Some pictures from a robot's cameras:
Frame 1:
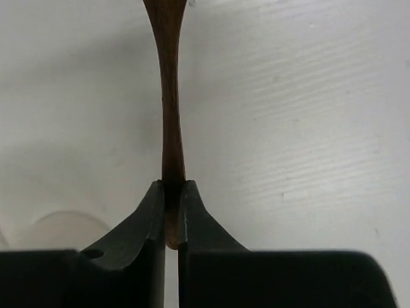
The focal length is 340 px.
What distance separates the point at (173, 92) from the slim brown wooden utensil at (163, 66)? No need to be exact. The distance separating the point at (173, 92) and the slim brown wooden utensil at (163, 66) is roughly 1 cm.
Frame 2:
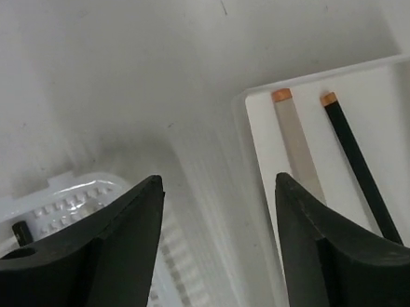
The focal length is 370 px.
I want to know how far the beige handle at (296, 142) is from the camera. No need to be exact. The distance between the lens and the beige handle at (296, 142) is 23 cm.
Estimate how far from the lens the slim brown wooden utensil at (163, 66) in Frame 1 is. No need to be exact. From the lens, the slim brown wooden utensil at (163, 66) in Frame 1 is about 12 cm away.
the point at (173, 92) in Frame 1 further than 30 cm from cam no
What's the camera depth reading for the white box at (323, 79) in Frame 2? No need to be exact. The white box at (323, 79) in Frame 2 sits 23 cm from the camera.
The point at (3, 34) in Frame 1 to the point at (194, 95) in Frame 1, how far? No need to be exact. The distance from the point at (3, 34) in Frame 1 to the point at (194, 95) in Frame 1 is 11 cm.
